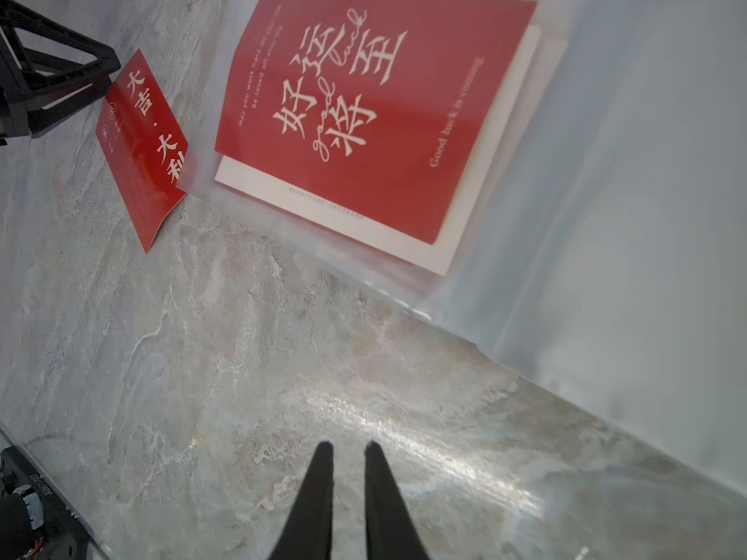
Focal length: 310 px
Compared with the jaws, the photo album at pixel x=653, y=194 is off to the right.
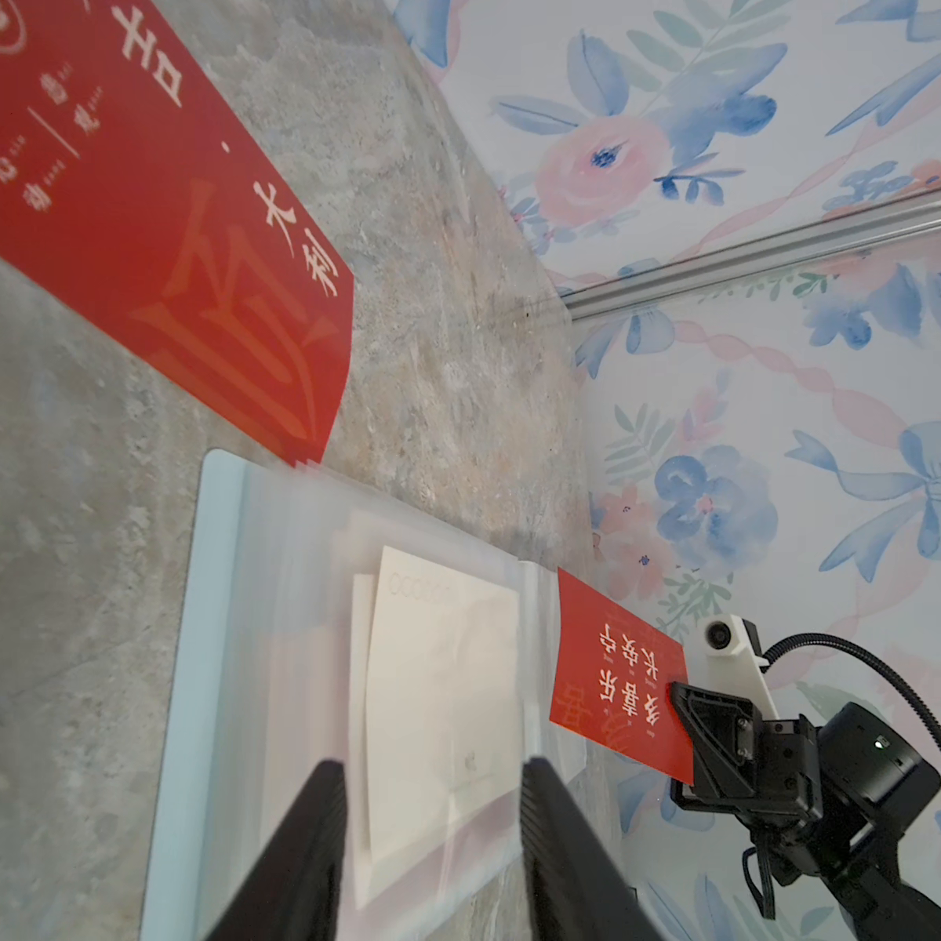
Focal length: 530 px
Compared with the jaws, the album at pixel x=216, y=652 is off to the left.
